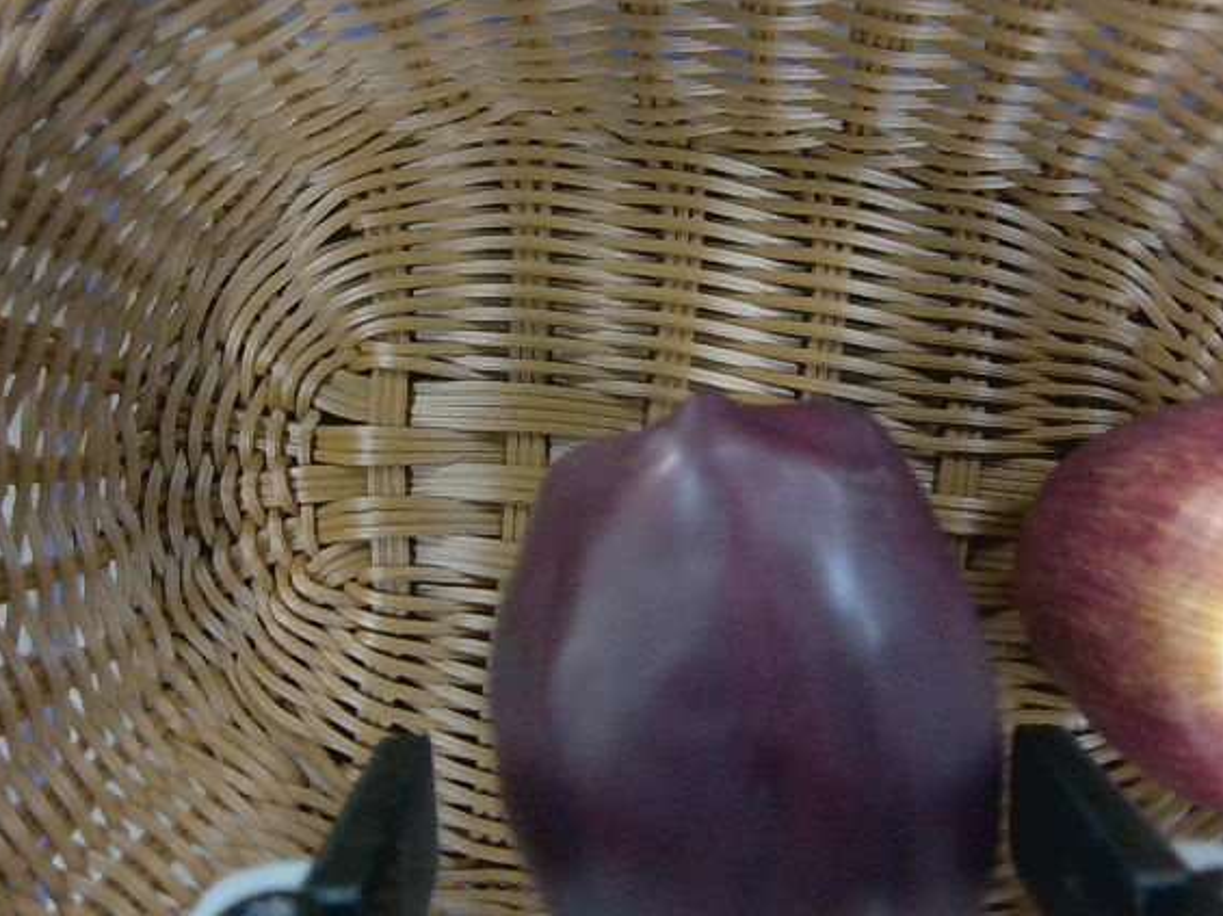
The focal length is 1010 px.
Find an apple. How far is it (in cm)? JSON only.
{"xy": [741, 678], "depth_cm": 13.8}
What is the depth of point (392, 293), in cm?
22.6
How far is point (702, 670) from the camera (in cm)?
13.9
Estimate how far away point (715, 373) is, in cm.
22.5
